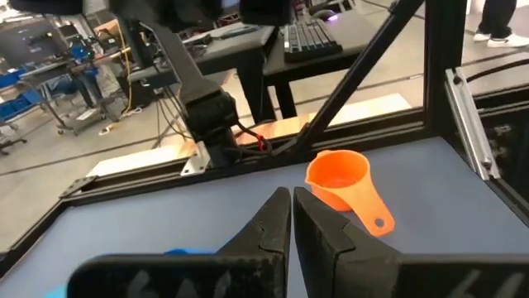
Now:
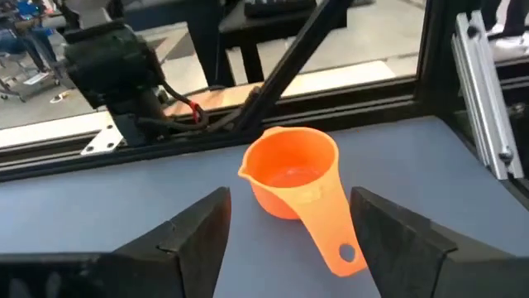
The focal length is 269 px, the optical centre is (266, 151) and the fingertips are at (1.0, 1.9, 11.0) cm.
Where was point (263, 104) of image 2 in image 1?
[313, 134]
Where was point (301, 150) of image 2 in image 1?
[343, 165]
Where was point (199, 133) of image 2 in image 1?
[265, 157]
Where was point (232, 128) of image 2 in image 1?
[290, 152]
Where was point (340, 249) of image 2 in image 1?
[375, 221]
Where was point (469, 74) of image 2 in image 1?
[457, 108]
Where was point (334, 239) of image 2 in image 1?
[371, 216]
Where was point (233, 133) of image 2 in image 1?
[290, 155]
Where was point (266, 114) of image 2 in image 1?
[314, 141]
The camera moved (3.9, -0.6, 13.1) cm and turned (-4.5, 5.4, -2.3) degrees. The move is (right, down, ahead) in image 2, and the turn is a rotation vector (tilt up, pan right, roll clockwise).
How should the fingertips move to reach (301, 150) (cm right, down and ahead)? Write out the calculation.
Match in image 1: (343, 165)
Lens distortion: small
With the camera's turn undone = (343, 165) rotated by (4.5, -5.4, 2.3) degrees = (316, 146)
Shift in x = 316 - 301 = 15 px
Pixels from centre = 316 - 266 = 50 px
Depth = (focal length × move right - pixels from centre × move ahead) / shift = (269 × 3.9 - 50 × 13.1) / 15 = (1049.1 - 655) / 15 = 394.1 / 15 = 26.3 cm
Right of the camera = (x - centre x) × depth / focal length = (301 - 266) × 26.3 / 269 = 3.4 cm
Down from the camera = (y - centre y) × depth / focal length = (150 - 151) × 26.3 / 269 = -0.1 cm
Offset = (right, down, depth) - fingertips = (3.4, -0.1, 26.3) - (1.0, 1.9, 11.0) = (2.4, -2.0, 15.3) cm
Between the fingers? no
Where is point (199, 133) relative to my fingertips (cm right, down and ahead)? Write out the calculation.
Match in image 1: (265, 157)
Lens distortion: small
With the camera's turn undone = (265, 157) rotated by (4.5, -5.4, 2.3) degrees = (240, 135)
Shift in x = 240 - 199 = 41 px
Pixels from centre = 240 - 266 = -26 px
Depth = (focal length × move right - pixels from centre × move ahead) / shift = (269 × 3.9 - (-26) × 13.1) / 41 = (1049.1 - (-340.6)) / 41 = 1389.7 / 41 = 33.9 cm
Right of the camera = (x - centre x) × depth / focal length = (199 - 266) × 33.9 / 269 = -8.4 cm
Down from the camera = (y - centre y) × depth / focal length = (133 - 151) × 33.9 / 269 = -2.3 cm
Offset = (right, down, depth) - fingertips = (-8.4, -2.3, 33.9) - (1.0, 1.9, 11.0) = (-9.4, -4.2, 22.9) cm
Between the fingers? no
